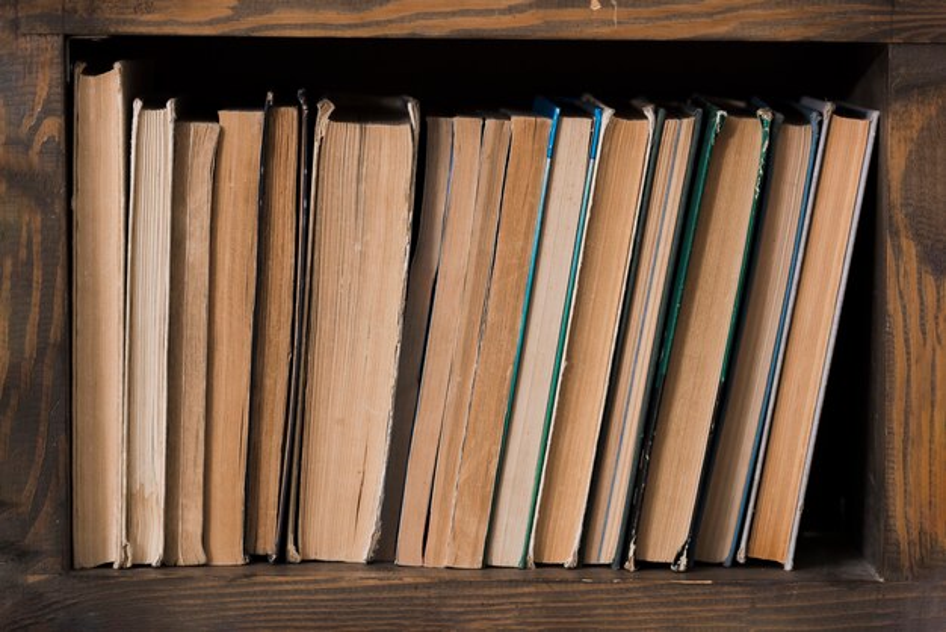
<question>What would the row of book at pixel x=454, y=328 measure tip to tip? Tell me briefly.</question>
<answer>That's around 33.5 centimeters.</answer>
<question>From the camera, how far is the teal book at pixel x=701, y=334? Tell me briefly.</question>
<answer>I'd estimate 89.9 centimeters.</answer>
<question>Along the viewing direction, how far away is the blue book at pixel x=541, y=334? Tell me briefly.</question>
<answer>The blue book at pixel x=541, y=334 sits about 89.4 centimeters away.</answer>
